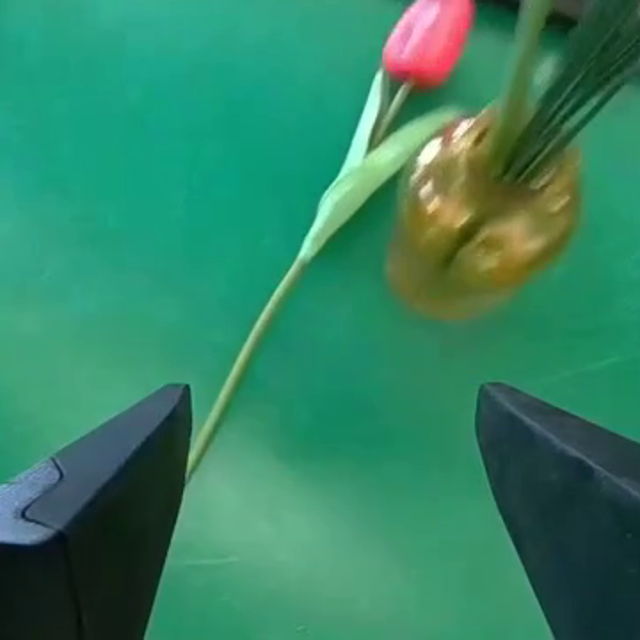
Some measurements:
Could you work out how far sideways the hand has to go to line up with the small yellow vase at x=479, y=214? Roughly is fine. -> 5 cm right.
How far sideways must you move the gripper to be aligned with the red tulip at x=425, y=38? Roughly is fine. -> 5 cm right.
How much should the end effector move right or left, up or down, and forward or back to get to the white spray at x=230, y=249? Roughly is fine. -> No white spray in view.
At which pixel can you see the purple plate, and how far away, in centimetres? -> No purple plate in view.
